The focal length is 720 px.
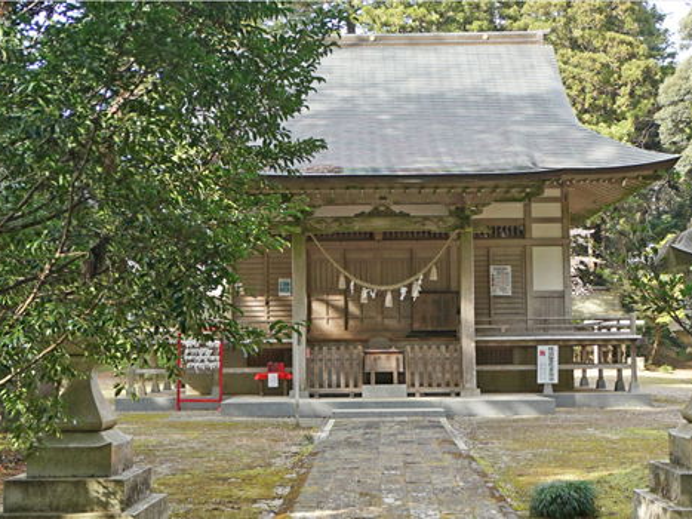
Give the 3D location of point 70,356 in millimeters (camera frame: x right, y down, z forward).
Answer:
(-1709, 602, 4481)

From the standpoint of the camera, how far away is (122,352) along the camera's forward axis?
396 centimetres

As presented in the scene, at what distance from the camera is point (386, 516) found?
526cm

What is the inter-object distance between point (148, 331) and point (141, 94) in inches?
46.7

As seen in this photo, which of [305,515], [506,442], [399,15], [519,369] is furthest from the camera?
[399,15]

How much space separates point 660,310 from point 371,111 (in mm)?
12337

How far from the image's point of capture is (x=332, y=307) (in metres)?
14.3

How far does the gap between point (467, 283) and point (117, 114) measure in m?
9.60

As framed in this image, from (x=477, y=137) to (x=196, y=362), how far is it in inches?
266

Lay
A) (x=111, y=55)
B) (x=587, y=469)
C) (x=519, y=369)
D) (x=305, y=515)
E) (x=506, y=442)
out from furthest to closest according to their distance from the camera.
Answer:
(x=519, y=369), (x=506, y=442), (x=587, y=469), (x=305, y=515), (x=111, y=55)

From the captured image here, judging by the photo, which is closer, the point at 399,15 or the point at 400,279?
the point at 400,279

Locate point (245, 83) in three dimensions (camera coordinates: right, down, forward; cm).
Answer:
(-59, -103, 422)

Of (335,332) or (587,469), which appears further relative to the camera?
(335,332)

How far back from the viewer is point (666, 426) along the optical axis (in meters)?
10.3

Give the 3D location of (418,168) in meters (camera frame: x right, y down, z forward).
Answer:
(1.22, -1.53, 12.09)

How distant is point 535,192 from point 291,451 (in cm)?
640

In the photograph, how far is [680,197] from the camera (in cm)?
2920

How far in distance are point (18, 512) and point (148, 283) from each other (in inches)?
82.1

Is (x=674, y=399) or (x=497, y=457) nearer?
(x=497, y=457)

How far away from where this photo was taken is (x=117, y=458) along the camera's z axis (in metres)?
4.64

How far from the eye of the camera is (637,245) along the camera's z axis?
4.28 meters

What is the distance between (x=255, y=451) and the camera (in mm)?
8682

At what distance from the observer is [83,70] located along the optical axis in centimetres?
324
